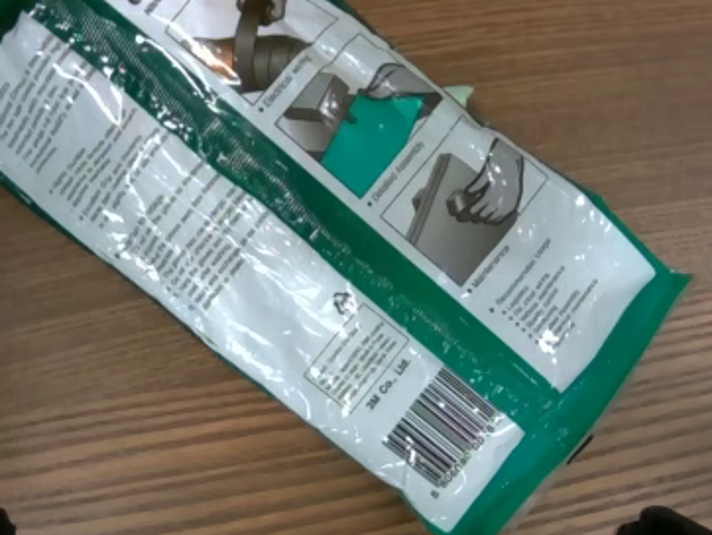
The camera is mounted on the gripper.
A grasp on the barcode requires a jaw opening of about 3.6 cm.
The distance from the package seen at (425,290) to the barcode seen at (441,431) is 5.2 cm.
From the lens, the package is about 22.5 cm away.
